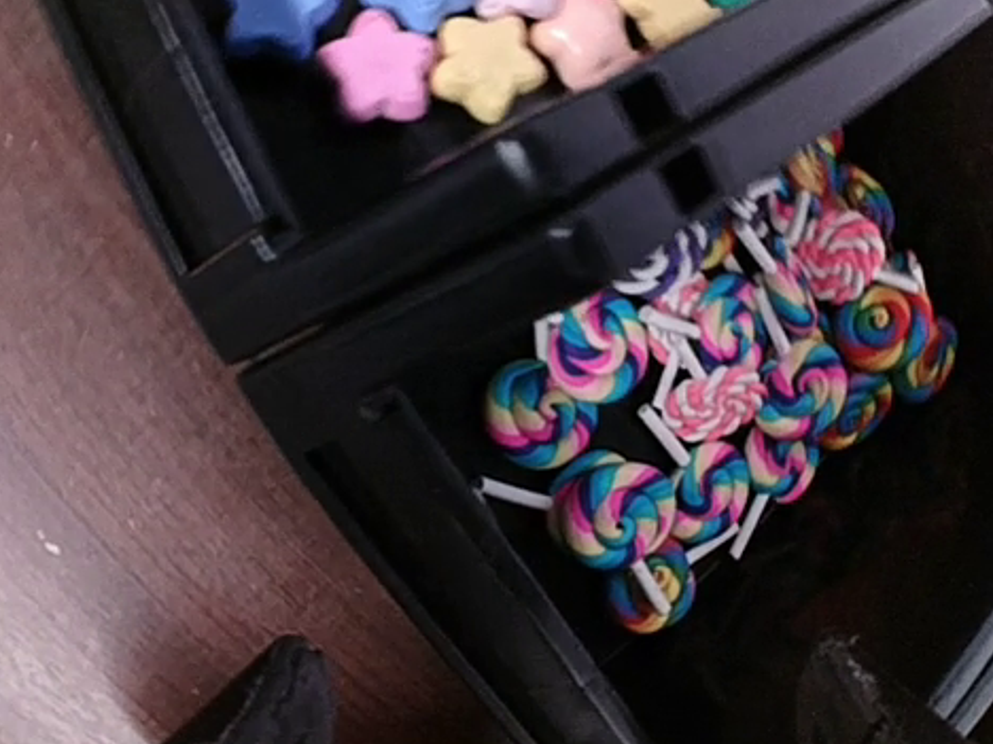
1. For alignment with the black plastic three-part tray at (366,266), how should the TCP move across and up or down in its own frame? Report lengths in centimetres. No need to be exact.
Move the gripper 2 centimetres left and 6 centimetres up.
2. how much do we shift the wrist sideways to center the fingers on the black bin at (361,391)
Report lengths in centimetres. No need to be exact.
For the black bin at (361,391): 3 centimetres left.
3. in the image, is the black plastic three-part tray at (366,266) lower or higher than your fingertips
In the image, the black plastic three-part tray at (366,266) appears higher than the fingertips.
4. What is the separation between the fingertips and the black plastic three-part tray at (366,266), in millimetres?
Around 63 millimetres, I'd say.
